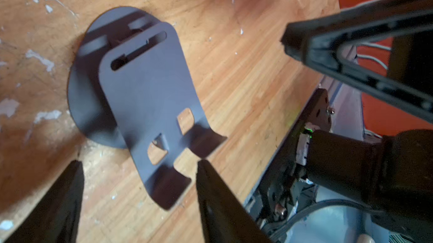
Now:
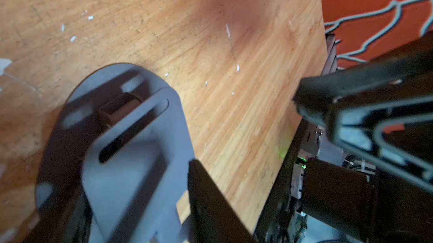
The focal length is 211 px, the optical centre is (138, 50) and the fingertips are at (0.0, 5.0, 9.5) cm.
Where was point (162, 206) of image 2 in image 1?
[164, 113]
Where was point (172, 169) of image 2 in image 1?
[170, 86]
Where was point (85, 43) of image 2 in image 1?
out of view
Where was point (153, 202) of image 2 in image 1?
[159, 107]
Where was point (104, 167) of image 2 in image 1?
[115, 73]
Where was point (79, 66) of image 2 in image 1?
[105, 3]
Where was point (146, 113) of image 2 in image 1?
[148, 41]
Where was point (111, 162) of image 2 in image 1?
[120, 71]
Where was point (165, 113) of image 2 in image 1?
[163, 42]
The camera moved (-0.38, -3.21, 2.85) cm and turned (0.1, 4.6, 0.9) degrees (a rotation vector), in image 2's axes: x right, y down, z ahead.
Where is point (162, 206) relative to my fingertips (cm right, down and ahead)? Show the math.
In image 1: (164, 113)
Lens distortion: small
Without the rotation = (164, 113) rotated by (-0.1, -4.6, -0.9) degrees = (148, 113)
Parallax in y = 113 - 206 = -93 px
Pixels from centre = 113 - 50 = 63 px
Depth = (focal length * move down - pixels from centre * move ahead) / parallax = (211 * (-3.21) - 63 * 2.85) / (-93) = (-677.31 - 179.55) / (-93) = -856.86 / (-93) = 9.2 cm
Right of the camera ≈ 1.1 cm
Down from the camera ≈ 6.4 cm
From the fingertips = (right, down, depth) - fingertips = (1.1, 6.4, 9.2) - (0.0, 5.0, 9.5) = (1.1, 1.4, -0.3) cm
Between the fingers? maybe
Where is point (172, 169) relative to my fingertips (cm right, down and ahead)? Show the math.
In image 1: (170, 86)
Lens distortion: small
Without the rotation = (170, 86) rotated by (-0.1, -4.6, -0.9) degrees = (153, 86)
Parallax in y = 86 - 169 = -83 px
Pixels from centre = 86 - 50 = 36 px
Depth = (focal length * move down - pixels from centre * move ahead) / parallax = (211 * (-3.21) - 36 * 2.85) / (-83) = (-677.31 - 102.6) / (-83) = -779.91 / (-83) = 9.4 cm
Right of the camera ≈ 1.5 cm
Down from the camera ≈ 4.9 cm
From the fingertips = (right, down, depth) - fingertips = (1.5, 4.9, 9.4) - (0.0, 5.0, 9.5) = (1.5, -0.1, -0.1) cm
Between the fingers? yes
